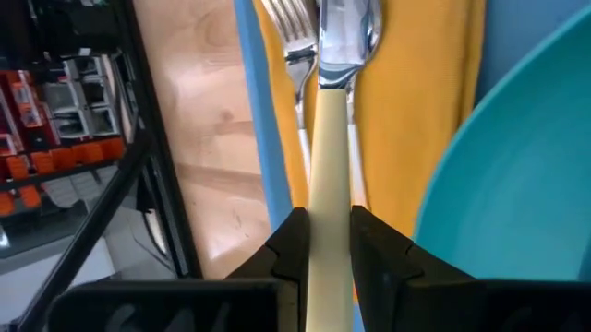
depth to the spoon near (x=373, y=24) - 13.3 cm
the fork near (x=288, y=27) ↔ the spoon near (x=373, y=24) distance - 5.4 cm
z offset the point at (x=19, y=273) from the point at (x=288, y=53) - 360.9 cm
